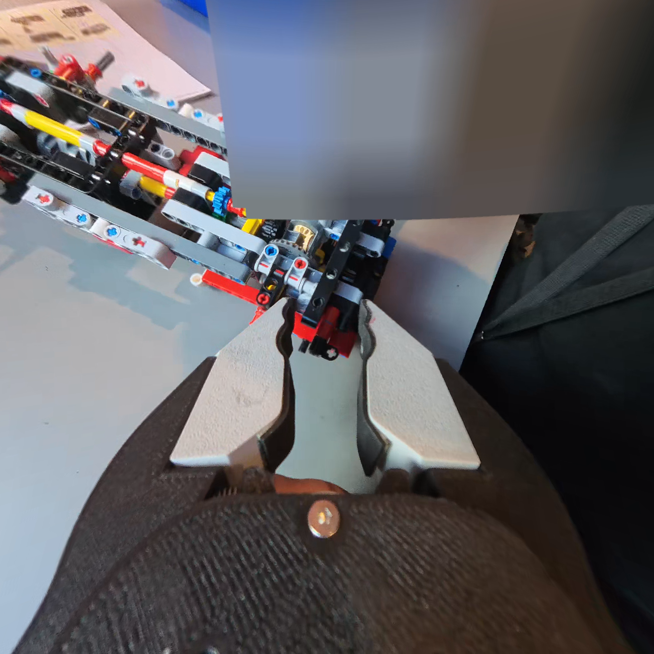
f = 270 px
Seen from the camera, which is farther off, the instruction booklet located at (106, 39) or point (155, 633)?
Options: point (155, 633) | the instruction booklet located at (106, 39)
the instruction booklet located at (106, 39)

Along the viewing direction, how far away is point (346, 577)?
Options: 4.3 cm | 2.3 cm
4.3 cm

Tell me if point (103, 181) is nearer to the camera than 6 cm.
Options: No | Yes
No

